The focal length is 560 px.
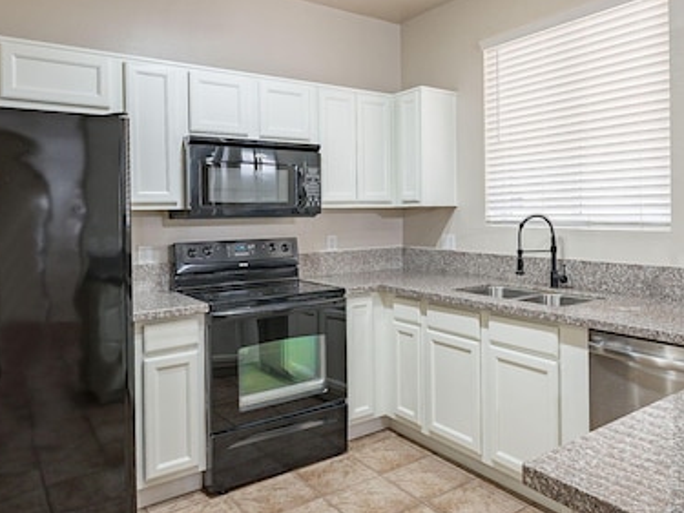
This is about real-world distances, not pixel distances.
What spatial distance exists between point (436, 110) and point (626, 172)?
4.38ft

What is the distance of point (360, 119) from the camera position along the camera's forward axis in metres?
3.54

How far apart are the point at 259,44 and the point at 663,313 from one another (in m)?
2.76

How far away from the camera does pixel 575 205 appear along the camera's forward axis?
285 cm

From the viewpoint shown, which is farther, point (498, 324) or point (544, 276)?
point (544, 276)

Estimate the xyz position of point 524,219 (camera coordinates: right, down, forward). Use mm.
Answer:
(1042, -209, 3047)

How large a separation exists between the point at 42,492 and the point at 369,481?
1.38 meters

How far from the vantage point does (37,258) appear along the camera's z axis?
2218 millimetres

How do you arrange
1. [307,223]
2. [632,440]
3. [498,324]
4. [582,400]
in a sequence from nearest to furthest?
1. [632,440]
2. [582,400]
3. [498,324]
4. [307,223]

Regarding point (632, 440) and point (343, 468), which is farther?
point (343, 468)

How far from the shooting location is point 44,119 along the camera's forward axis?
2.20 m

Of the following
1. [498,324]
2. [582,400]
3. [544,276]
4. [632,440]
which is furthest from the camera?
[544,276]

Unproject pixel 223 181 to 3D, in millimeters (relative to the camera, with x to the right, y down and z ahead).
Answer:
(-612, -405, 3019)

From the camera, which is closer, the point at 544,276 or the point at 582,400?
the point at 582,400

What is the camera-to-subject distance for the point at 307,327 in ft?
9.80

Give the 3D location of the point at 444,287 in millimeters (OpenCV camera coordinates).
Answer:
(577, 167, 3064)

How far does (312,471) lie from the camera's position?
9.86 ft

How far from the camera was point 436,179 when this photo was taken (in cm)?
356

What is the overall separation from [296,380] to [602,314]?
5.23ft

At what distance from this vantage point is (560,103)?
290 centimetres

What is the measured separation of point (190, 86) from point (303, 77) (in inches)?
37.2

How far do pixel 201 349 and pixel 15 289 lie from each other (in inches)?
32.9

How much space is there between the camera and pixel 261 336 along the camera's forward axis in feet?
9.36
